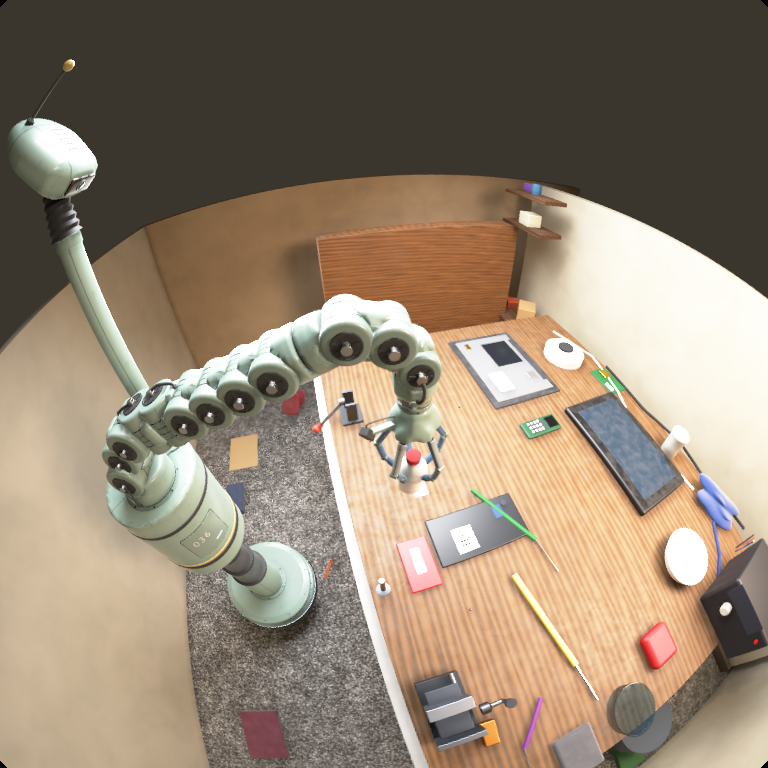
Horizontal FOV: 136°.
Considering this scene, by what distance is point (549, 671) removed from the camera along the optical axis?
59.3 centimetres

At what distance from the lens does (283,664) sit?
1134 mm

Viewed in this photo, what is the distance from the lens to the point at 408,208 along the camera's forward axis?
2.182 m

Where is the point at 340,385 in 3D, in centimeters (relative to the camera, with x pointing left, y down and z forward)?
(21.0, 0.7, 155.5)

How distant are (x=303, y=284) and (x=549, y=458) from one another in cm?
205.9

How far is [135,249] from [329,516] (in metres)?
2.137

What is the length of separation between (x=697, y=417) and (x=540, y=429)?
1.015m

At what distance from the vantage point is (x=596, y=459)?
1.148 m

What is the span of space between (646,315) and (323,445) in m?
2.244

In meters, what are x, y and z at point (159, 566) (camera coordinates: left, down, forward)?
(1.183, 0.961, 1.229)

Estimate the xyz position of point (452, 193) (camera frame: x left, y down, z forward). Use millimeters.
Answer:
(-529, -1471, 2170)

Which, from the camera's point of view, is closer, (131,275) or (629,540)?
(629,540)

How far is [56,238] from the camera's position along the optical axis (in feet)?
1.027

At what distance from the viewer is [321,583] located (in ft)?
4.889

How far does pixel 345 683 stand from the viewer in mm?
1077

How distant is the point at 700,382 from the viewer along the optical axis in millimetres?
1112

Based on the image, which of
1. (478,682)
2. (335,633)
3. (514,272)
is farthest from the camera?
(514,272)

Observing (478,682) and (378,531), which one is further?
(378,531)

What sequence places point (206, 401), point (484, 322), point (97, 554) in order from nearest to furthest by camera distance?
point (206, 401) < point (97, 554) < point (484, 322)

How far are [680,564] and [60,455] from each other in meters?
2.409

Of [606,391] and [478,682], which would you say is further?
[606,391]

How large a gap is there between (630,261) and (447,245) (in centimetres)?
118.1

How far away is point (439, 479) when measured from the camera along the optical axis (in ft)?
3.774
